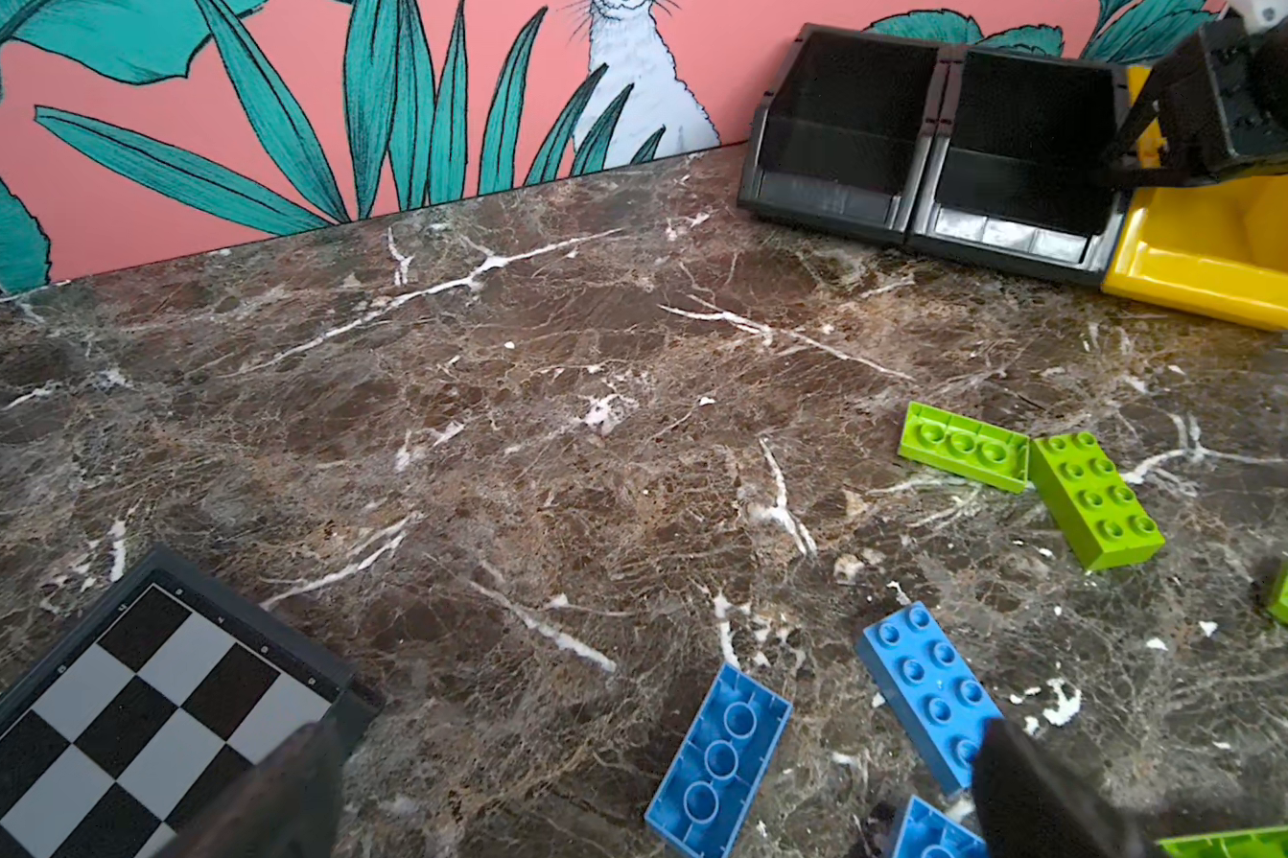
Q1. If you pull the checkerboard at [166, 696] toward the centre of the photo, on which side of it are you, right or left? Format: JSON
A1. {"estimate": "right"}

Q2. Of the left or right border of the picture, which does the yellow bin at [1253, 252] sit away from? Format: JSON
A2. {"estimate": "left"}

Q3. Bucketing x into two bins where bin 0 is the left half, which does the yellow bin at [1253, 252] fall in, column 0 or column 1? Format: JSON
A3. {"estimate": "column 1"}

